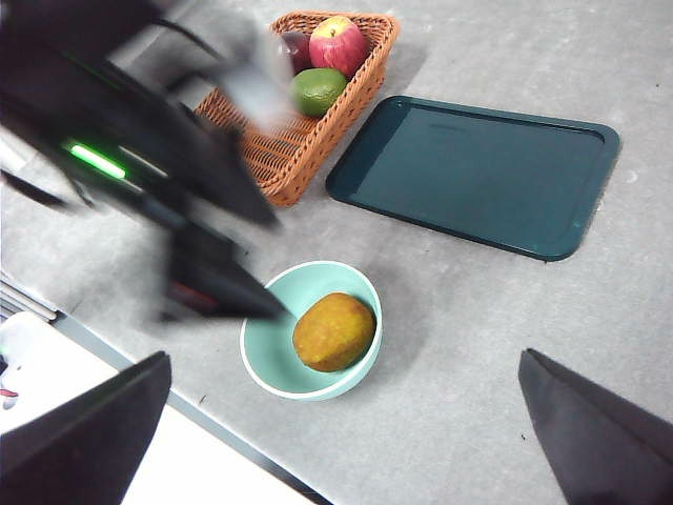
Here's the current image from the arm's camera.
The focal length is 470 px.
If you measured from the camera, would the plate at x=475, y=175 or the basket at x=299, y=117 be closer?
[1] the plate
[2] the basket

1

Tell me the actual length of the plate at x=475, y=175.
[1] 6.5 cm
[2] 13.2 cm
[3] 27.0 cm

3

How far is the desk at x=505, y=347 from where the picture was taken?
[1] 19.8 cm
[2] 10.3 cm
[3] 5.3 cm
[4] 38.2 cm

4

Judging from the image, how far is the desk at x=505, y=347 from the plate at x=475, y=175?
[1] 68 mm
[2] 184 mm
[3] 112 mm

2

